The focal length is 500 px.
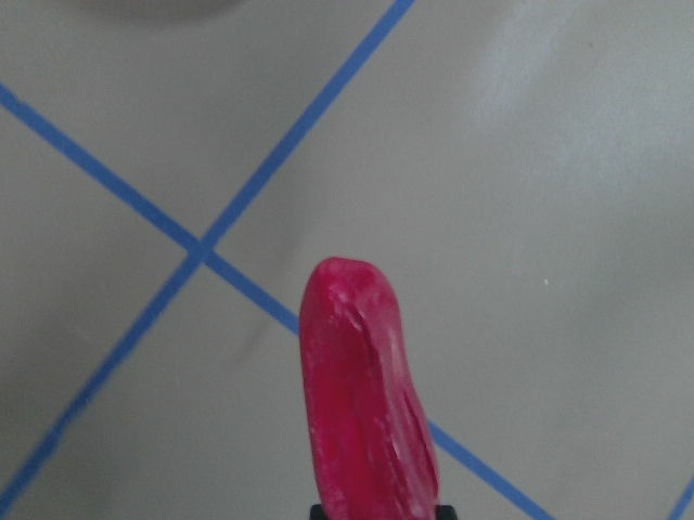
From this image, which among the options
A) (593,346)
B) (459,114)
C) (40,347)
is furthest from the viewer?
(593,346)

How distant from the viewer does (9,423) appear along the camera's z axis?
298 mm

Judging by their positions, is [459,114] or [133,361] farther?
[459,114]

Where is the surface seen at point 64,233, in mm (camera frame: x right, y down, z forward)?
(-168, -18, 300)

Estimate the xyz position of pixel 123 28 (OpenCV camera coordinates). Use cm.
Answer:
(-13.4, -14.1, 30.1)

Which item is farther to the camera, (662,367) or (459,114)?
(662,367)

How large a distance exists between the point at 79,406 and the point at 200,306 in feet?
0.305

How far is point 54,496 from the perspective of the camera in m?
0.304

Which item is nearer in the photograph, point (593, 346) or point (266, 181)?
point (266, 181)

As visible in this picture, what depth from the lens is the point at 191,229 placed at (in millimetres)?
313

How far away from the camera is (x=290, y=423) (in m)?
0.329

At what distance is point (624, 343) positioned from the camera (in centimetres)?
37.1

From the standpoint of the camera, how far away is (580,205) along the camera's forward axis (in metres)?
0.361

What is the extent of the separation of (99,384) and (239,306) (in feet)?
0.313

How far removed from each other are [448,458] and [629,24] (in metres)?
0.337

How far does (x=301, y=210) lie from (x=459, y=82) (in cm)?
13.8

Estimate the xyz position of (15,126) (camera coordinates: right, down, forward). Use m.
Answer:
(-0.193, -0.080, 0.293)

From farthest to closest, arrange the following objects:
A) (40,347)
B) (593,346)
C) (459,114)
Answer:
(593,346)
(459,114)
(40,347)

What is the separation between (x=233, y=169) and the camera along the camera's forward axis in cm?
31.6

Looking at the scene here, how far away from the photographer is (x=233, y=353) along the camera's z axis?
12.60 inches

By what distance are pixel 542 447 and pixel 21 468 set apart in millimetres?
341

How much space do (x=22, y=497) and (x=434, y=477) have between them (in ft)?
0.903

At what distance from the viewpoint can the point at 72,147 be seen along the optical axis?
29.8cm
